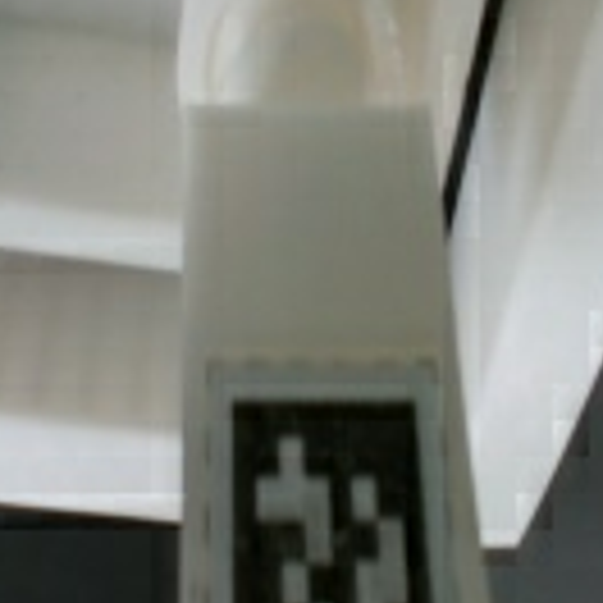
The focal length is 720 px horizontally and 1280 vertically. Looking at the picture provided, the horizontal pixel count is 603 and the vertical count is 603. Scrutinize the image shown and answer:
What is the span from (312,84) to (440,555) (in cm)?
4.0

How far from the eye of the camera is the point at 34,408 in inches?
5.87

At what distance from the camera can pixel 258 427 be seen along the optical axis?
76 millimetres

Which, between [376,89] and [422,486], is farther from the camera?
[376,89]

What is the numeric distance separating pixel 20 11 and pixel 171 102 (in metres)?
0.03

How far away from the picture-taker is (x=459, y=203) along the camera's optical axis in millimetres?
160

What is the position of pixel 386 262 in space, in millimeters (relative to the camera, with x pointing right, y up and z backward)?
(10, 2, -83)

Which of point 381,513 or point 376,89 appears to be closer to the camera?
point 381,513

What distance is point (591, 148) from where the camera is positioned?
0.11 m

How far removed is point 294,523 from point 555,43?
64mm

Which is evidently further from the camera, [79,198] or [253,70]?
[79,198]

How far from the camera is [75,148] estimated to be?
0.12 metres

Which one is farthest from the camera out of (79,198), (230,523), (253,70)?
(79,198)

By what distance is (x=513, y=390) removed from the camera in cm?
14.2

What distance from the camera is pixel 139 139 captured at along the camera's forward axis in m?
0.13

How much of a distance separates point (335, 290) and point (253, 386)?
0.037 ft

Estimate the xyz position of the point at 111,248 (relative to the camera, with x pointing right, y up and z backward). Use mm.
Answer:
(-33, 5, -123)

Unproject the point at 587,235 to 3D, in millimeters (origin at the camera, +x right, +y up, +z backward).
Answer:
(47, 6, -122)

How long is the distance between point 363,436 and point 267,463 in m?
0.01

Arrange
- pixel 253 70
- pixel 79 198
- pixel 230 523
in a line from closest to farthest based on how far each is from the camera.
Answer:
pixel 230 523
pixel 253 70
pixel 79 198

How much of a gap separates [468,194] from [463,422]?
0.08m

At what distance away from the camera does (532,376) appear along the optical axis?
140 millimetres

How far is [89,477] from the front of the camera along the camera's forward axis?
0.16 m
